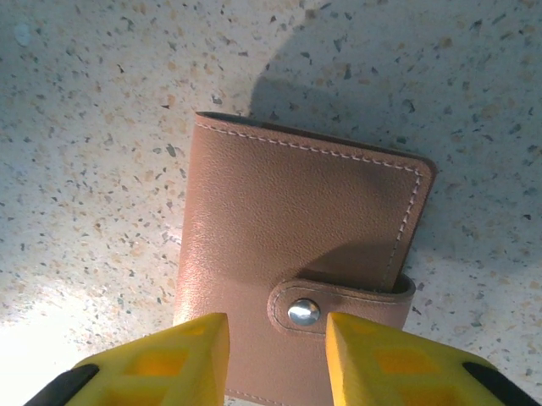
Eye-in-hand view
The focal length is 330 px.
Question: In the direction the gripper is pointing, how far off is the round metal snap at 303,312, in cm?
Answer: 1.1

